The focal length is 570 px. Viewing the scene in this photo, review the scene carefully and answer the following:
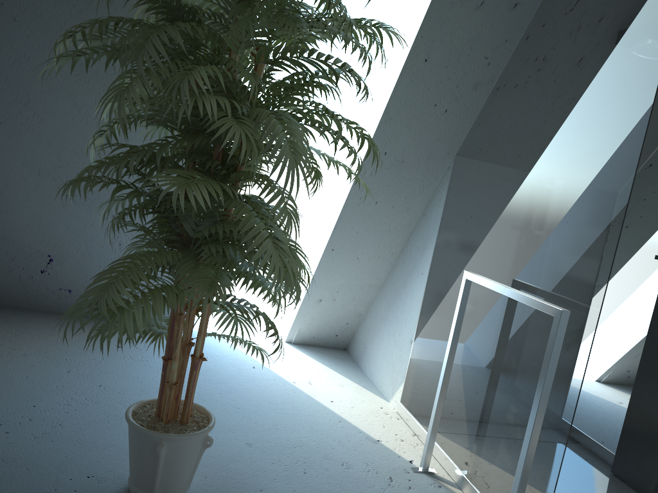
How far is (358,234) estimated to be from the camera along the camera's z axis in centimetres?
320

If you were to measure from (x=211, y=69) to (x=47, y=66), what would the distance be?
17.7 inches

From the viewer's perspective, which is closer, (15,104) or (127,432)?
(127,432)

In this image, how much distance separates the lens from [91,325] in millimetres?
3396

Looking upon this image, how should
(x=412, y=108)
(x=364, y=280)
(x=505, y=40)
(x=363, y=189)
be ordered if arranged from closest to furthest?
(x=505, y=40) < (x=412, y=108) < (x=363, y=189) < (x=364, y=280)

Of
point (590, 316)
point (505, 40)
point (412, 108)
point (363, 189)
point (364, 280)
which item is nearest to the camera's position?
point (590, 316)

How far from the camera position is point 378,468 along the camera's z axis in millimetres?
2325

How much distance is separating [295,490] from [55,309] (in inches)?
84.6

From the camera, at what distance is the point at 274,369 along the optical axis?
3.27m

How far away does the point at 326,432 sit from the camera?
256cm

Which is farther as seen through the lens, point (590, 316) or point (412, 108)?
point (412, 108)

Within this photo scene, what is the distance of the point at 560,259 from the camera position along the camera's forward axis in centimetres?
195

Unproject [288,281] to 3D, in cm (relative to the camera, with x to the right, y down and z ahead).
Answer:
(-11, 9, 148)

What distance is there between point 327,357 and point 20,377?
1.81 metres

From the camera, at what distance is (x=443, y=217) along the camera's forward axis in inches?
112

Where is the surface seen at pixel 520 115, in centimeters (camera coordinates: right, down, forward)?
(79, -54, 234)

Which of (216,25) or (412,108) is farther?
(412,108)

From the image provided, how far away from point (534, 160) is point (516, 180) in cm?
12

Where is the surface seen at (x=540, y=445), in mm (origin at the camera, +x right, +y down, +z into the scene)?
(701, 661, 1887)

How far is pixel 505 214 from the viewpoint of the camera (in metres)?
2.32

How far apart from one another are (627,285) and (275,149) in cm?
236

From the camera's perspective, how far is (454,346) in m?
2.32

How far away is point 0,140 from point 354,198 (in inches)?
67.0
